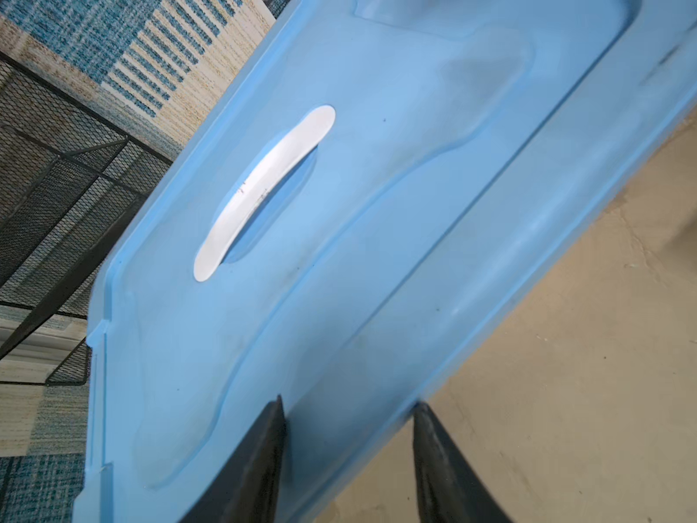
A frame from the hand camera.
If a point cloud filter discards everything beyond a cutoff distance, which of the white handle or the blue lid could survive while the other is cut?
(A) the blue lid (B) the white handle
(A) the blue lid

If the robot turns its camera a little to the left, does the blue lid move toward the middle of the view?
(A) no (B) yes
(A) no

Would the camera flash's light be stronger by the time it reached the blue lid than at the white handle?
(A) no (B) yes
(B) yes

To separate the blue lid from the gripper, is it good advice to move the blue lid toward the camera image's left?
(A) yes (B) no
(B) no

